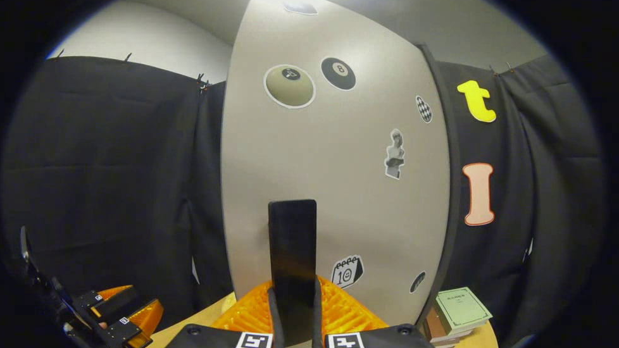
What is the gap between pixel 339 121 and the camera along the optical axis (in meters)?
0.178

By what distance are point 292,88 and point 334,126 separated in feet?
0.176

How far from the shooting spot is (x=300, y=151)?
16.0cm

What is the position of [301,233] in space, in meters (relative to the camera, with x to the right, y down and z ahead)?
(-0.005, 0.043, 0.123)

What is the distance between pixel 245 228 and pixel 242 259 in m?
0.027

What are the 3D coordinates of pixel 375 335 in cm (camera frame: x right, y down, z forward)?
(3.0, 7.6, 5.5)

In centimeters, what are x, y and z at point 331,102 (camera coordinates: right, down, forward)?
(2.1, -7.5, 17.6)

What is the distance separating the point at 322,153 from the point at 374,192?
72 mm

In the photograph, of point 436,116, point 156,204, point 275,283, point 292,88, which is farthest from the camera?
point 156,204

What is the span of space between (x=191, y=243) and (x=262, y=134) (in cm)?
84.7

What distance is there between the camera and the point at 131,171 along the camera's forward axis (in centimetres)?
57.8

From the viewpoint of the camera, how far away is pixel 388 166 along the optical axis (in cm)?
20.5

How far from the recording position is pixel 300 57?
0.540 ft

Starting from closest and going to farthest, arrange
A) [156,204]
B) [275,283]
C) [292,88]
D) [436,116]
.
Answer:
1. [275,283]
2. [292,88]
3. [436,116]
4. [156,204]

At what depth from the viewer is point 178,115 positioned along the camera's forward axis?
724 millimetres

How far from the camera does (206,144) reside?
0.756m

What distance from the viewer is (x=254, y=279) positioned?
0.419 ft

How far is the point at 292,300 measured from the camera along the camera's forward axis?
11.3 cm

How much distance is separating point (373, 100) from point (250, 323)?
240mm

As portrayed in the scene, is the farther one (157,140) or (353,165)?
(157,140)

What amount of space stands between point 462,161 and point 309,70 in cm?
77.7

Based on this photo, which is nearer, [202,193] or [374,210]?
[374,210]

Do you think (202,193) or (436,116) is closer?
(436,116)
